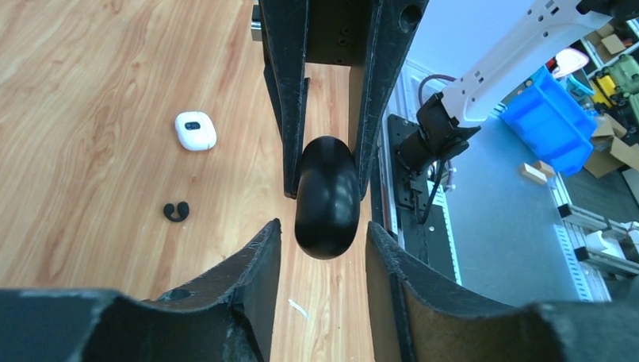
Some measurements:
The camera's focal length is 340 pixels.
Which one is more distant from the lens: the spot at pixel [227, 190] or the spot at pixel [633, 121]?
The spot at pixel [633, 121].
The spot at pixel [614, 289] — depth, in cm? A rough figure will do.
Approx. 75 centimetres.
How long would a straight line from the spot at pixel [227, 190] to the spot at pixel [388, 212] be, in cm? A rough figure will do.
Approx. 26 centimetres.
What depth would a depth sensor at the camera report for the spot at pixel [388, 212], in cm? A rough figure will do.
Approx. 55 centimetres.
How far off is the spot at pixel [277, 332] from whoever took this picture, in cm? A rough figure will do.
Approx. 38 centimetres.
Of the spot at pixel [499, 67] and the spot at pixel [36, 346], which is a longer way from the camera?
The spot at pixel [499, 67].
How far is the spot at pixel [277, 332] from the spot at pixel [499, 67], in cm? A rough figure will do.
Approx. 41 centimetres.
